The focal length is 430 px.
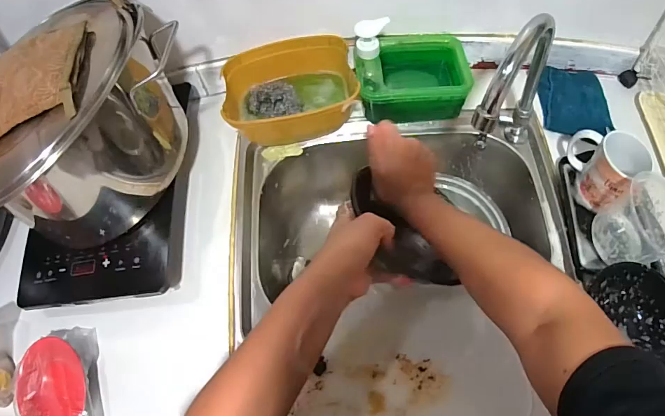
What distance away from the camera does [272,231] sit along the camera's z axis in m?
0.681

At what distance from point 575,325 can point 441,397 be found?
227 millimetres

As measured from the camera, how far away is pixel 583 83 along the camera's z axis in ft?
2.028

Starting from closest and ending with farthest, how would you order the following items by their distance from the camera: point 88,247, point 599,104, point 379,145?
1. point 379,145
2. point 88,247
3. point 599,104

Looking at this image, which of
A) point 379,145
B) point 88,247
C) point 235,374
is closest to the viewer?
point 235,374

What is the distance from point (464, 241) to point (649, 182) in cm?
31.3

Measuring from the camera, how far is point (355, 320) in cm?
49.8

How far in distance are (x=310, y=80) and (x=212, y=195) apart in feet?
0.761

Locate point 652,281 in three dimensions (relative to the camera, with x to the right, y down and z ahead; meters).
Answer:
(0.409, 0.080, 0.432)

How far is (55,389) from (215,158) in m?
0.410

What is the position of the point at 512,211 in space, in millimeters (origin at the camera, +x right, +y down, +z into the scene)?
(278, 0, 627)

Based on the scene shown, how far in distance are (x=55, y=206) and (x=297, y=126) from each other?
0.382 metres

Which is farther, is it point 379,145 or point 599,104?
point 599,104

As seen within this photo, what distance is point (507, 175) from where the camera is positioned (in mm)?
626

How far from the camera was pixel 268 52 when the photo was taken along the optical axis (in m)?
0.623

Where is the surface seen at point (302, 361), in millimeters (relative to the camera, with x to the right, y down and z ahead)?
(-27, 134, 360)

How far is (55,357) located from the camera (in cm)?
47.5

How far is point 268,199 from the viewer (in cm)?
64.1

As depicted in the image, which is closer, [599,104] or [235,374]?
[235,374]

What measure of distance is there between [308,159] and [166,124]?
8.96 inches

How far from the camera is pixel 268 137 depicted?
64.2cm

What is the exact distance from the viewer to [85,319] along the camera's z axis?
1.748 ft
